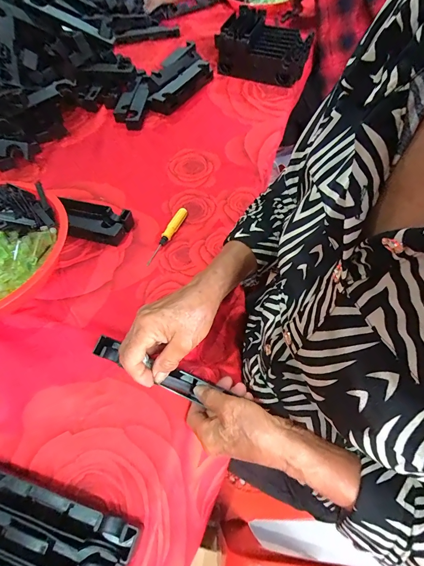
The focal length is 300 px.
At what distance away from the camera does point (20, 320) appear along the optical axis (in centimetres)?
39.6

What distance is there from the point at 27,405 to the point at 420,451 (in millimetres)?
366

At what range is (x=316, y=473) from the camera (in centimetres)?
24.5

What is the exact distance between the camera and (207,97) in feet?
2.404

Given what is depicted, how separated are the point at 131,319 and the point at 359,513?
31.4 cm

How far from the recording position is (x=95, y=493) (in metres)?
0.296

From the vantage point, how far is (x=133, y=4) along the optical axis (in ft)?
2.902

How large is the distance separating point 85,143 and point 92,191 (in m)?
0.169

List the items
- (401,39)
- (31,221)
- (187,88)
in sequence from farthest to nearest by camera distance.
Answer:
(187,88), (31,221), (401,39)

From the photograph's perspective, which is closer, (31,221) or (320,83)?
(31,221)

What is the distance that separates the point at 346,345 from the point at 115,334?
0.959ft

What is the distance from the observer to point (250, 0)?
0.992 metres

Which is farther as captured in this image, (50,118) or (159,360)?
(50,118)

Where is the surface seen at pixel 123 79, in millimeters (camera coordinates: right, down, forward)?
(-207, -478, 707)

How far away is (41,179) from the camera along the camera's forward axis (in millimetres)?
562

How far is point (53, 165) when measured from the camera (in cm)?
58.4

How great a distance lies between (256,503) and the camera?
1.486 ft

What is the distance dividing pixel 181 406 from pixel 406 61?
0.350m

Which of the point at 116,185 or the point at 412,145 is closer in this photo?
the point at 412,145

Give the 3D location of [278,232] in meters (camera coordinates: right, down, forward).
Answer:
(0.083, -0.063, 0.376)

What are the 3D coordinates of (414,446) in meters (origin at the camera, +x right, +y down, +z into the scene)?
(0.119, 0.096, 0.177)

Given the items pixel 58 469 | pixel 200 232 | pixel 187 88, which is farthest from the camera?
pixel 187 88

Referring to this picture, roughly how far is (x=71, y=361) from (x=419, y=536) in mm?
370
